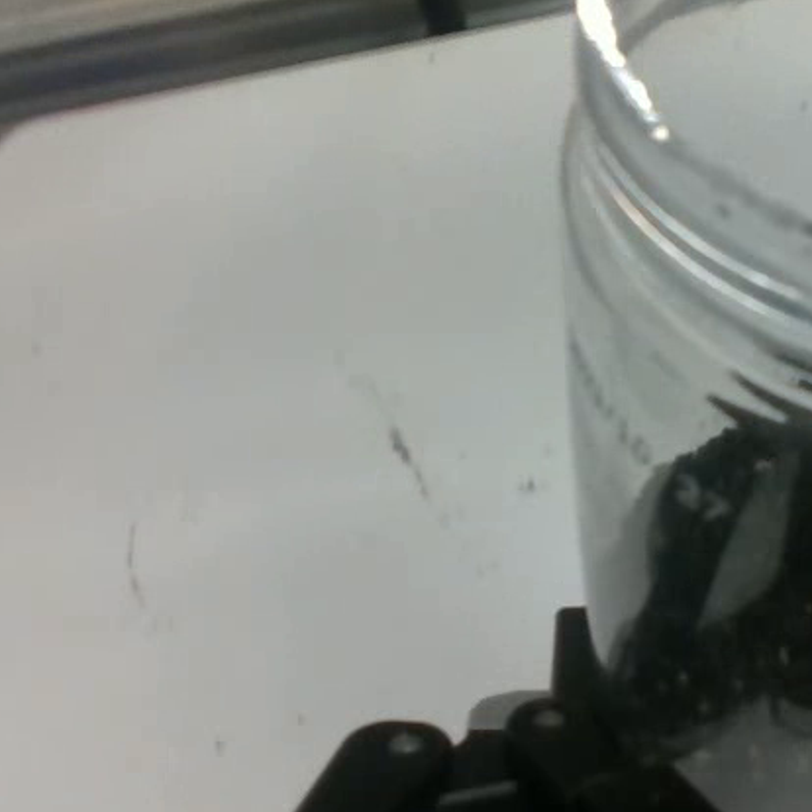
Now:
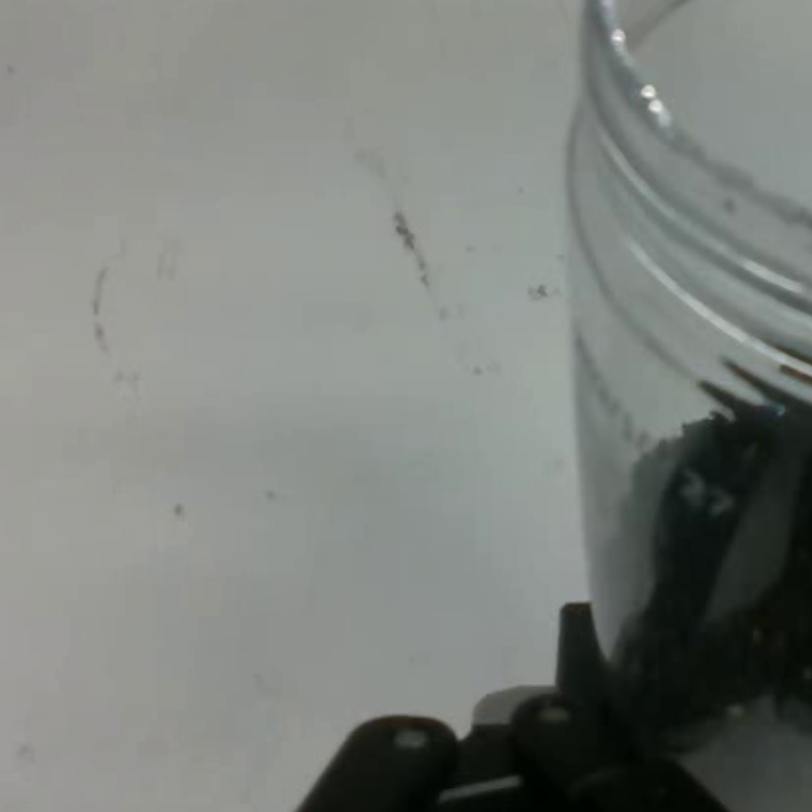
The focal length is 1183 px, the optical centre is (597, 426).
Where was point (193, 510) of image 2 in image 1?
[231, 744]
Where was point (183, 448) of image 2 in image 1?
[217, 684]
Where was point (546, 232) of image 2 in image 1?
[529, 427]
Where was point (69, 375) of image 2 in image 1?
[110, 628]
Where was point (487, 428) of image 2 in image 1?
[493, 626]
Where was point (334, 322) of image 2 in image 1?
[344, 542]
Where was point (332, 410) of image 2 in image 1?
[349, 629]
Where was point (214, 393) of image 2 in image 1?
[241, 627]
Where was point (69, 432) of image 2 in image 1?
[114, 683]
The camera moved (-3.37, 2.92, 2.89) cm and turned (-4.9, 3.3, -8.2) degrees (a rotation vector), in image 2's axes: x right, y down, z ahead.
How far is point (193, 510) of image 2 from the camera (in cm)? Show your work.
Match in image 1: (231, 744)
Lens distortion: small
Corrected for the turn = (231, 744) rotated by (4.9, -3.3, 8.2) degrees = (127, 583)
Disparity in y = 583 - 510 = 73 px
Pixels from centre = 583 - 426 = 157 px
Depth = (focal length * move down - pixels from centre * move ahead) / disparity = (1183 * 2.92 - 157 * 2.89) / 73 = (3454.36 - 453.73) / 73 = 3000.63 / 73 = 41.1 cm
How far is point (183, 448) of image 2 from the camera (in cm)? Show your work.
Match in image 1: (217, 684)
Lens distortion: small
Corrected for the turn = (217, 684) rotated by (4.9, -3.3, 8.2) degrees = (120, 523)
Disparity in y = 523 - 448 = 75 px
Pixels from centre = 523 - 426 = 97 px
Depth = (focal length * move down - pixels from centre * move ahead) / disparity = (1183 * 2.92 - 97 * 2.89) / 75 = (3454.36 - 280.33) / 75 = 3174.03 / 75 = 42.3 cm
